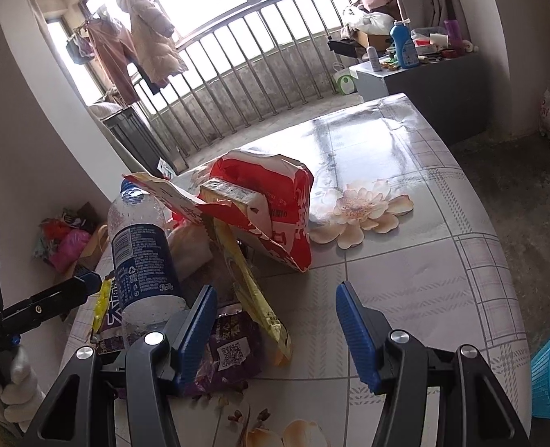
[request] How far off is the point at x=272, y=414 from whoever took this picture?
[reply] 144 mm
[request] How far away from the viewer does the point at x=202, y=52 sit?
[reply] 1850 mm
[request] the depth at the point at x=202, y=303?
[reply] 102 mm
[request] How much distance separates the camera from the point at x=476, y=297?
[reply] 135 mm
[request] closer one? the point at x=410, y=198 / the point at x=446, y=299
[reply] the point at x=446, y=299
